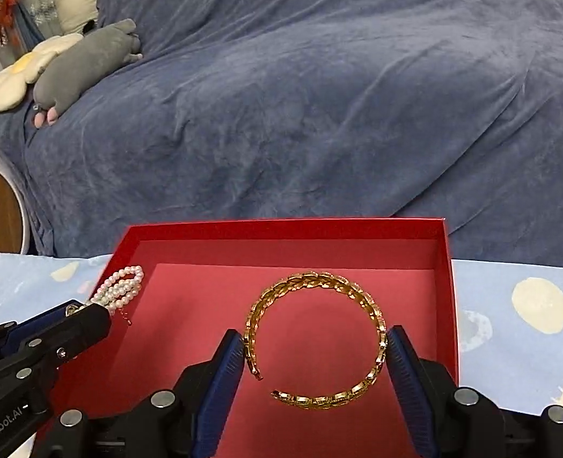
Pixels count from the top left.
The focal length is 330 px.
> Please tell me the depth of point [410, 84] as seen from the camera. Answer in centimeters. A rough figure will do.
51 cm.
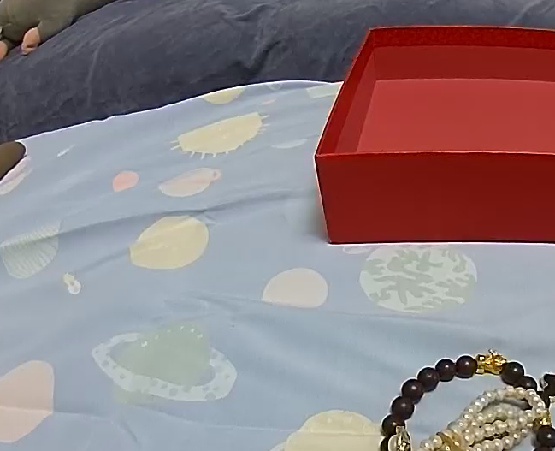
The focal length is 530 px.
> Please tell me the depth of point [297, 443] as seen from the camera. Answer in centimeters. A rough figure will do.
17 cm.
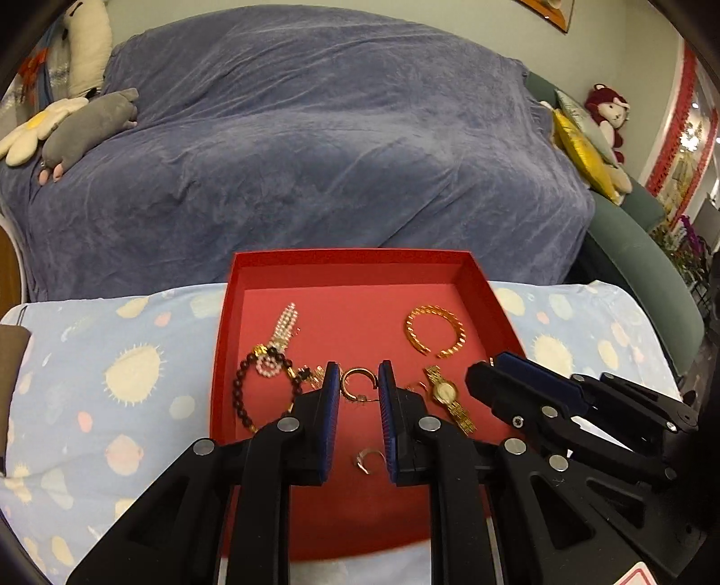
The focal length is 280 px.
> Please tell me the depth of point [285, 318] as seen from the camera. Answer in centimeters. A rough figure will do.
23 cm.
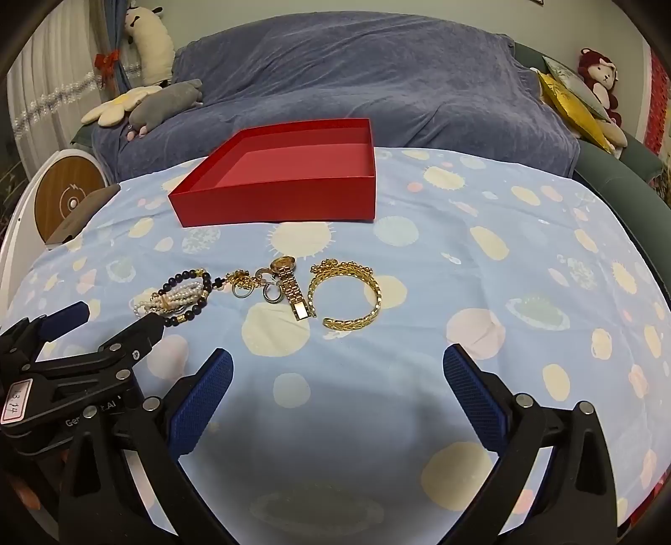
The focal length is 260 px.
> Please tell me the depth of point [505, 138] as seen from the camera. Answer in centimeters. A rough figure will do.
69 cm.
